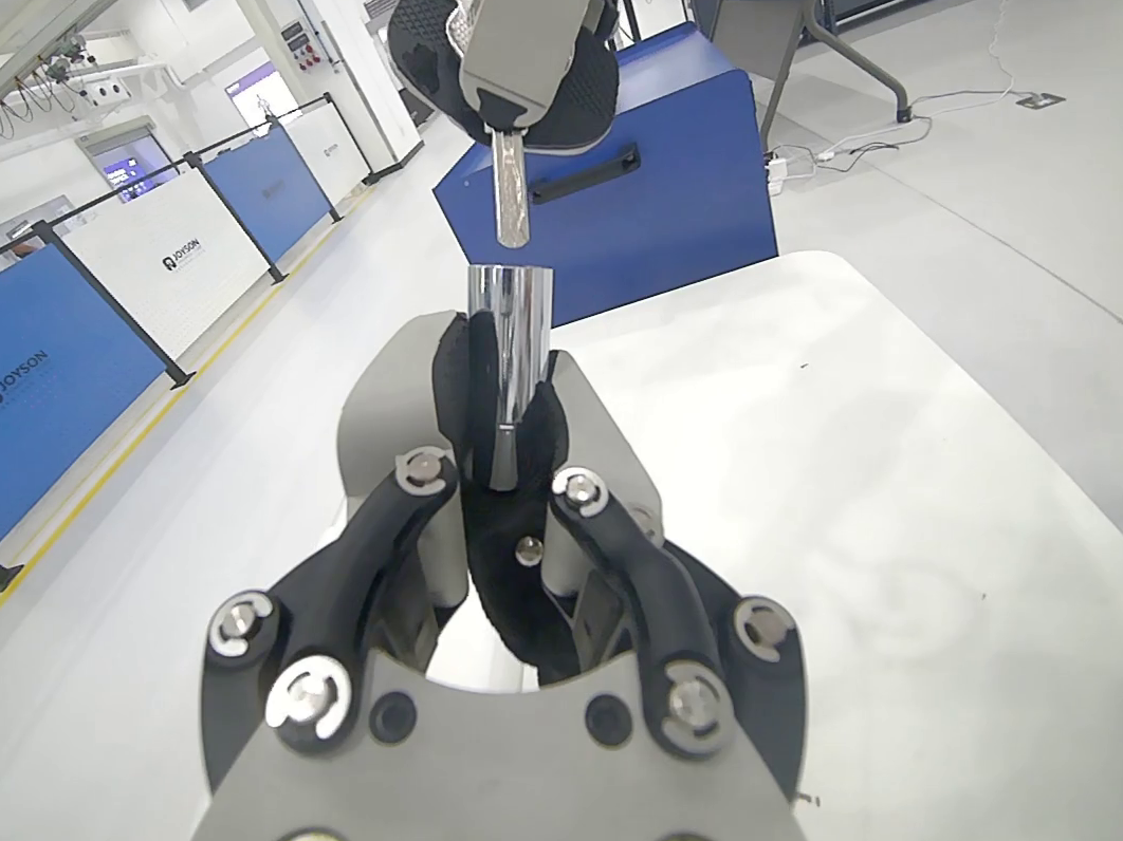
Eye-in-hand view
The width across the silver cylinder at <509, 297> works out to 1.6cm.
